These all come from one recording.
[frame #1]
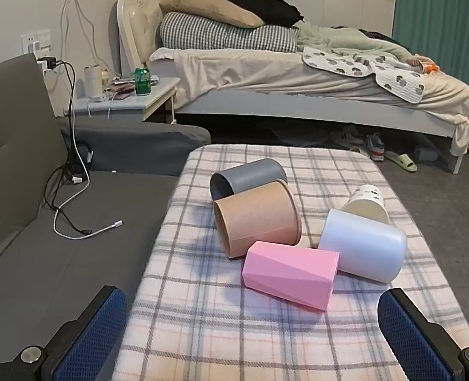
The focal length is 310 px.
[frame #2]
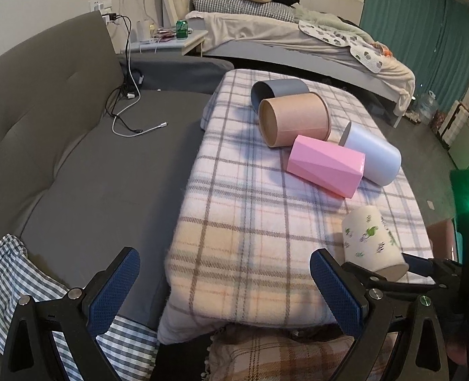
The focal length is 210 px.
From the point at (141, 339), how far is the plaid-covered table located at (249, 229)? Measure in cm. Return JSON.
{"estimate_cm": 30.8}
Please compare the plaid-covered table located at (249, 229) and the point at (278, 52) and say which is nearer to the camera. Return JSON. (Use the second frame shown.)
{"estimate": "plaid-covered table located at (249, 229)"}
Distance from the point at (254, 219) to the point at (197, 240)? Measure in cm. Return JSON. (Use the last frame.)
{"estimate_cm": 6.9}
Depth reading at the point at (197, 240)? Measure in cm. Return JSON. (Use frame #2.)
{"estimate_cm": 21.4}
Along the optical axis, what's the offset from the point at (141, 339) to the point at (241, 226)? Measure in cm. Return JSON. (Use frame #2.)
{"estimate_cm": -5.8}
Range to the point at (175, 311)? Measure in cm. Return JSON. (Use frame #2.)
{"estimate_cm": 18.1}
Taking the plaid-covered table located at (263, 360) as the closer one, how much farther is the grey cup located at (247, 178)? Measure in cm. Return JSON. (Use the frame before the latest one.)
{"estimate_cm": 16.9}
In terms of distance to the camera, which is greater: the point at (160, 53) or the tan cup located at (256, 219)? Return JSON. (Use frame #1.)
{"estimate": "point at (160, 53)"}
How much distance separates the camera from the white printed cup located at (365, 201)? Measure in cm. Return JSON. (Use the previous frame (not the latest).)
{"estimate_cm": 37.7}
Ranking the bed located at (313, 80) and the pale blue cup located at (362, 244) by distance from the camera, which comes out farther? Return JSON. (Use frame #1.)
{"estimate": "bed"}
